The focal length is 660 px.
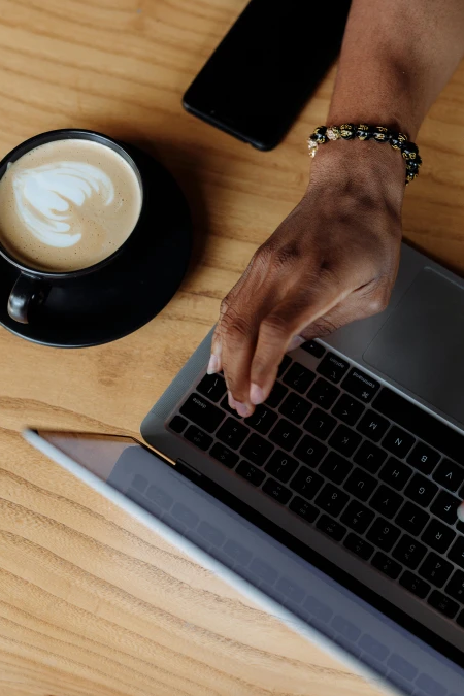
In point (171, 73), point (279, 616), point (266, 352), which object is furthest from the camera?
point (171, 73)

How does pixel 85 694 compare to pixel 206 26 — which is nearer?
pixel 85 694

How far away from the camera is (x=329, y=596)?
51cm

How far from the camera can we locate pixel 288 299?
0.46 meters

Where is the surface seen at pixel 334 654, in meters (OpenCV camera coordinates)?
(0.08, 0.23, 0.51)

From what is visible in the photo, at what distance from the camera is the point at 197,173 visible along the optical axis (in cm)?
60

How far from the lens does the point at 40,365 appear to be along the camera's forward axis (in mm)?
566

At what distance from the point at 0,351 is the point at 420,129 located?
17.0 inches

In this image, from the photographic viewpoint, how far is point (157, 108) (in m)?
0.62

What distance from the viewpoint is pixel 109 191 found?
1.73ft

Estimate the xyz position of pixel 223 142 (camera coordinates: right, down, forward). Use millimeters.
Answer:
(-8, -190, 604)

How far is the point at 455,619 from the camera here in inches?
19.5

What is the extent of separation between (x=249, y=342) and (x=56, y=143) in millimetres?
240

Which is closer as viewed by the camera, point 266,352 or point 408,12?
point 266,352

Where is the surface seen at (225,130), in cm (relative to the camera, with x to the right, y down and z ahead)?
(-1, -20, 60)

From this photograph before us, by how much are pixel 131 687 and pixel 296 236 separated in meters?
0.38

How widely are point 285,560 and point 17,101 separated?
1.59 feet

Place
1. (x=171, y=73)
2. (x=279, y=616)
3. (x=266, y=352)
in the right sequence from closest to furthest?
(x=266, y=352), (x=279, y=616), (x=171, y=73)

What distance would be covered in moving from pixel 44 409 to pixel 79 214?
0.17 metres

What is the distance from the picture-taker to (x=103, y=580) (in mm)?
535

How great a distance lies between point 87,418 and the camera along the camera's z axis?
56 centimetres

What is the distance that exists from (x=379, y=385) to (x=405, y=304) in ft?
0.25
